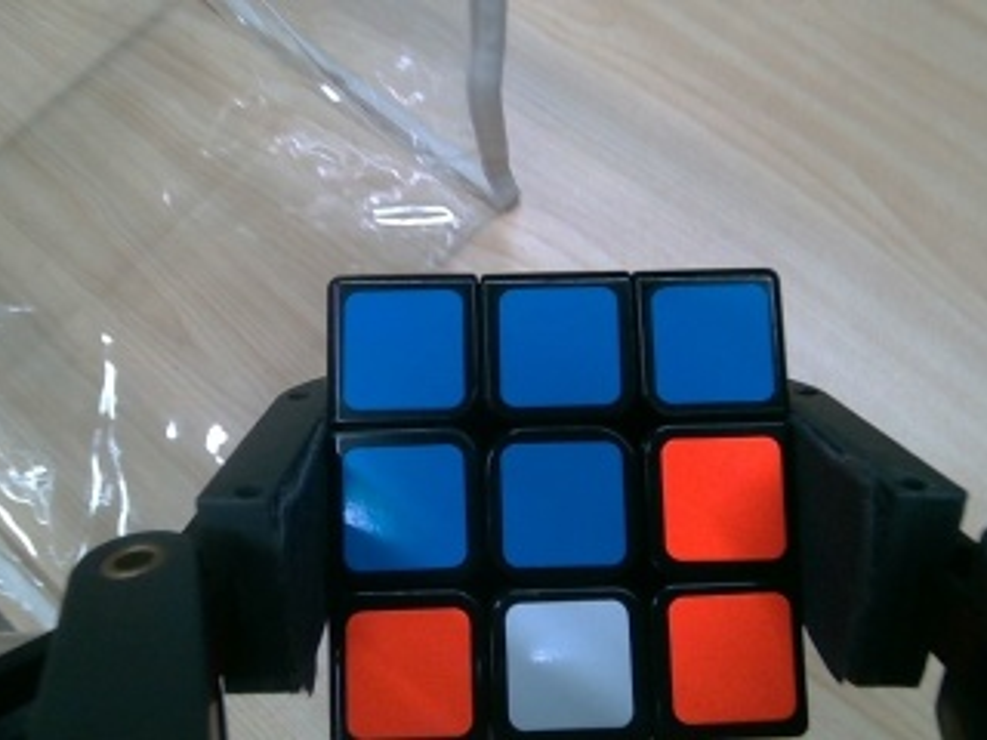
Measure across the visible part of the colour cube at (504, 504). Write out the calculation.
Real size ~ 5.9 cm
Opposite edges: (331, 504), (794, 504)
Apparent size = 794 - 331 = 463 px
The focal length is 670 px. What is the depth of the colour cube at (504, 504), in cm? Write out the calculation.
Distance from the camera = focal length * real size / apparent size = 670 * 5.9 / 463 = 8.5 cm
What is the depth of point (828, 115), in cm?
28.8
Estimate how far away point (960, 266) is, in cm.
26.8
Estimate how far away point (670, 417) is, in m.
0.087
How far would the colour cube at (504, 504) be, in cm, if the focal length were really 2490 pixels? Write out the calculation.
Distance from the camera = focal length * real size / apparent size = 2490 * 5.9 / 463 = 31.7 cm
